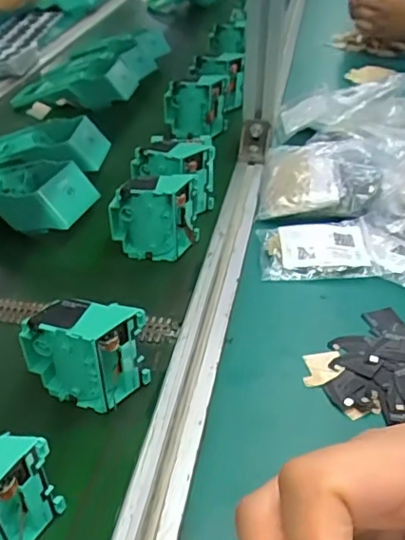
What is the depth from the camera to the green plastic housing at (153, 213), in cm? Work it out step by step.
Edges: (109, 218), (197, 218)
True span across the line of sight ≈ 8.5 cm
Span in pixels = 197 − 109 = 88 px
Focal length ≈ 540 px
Depth = focal length × true span / span in pixels = 540 × 8.5 / 88 = 52.2 cm
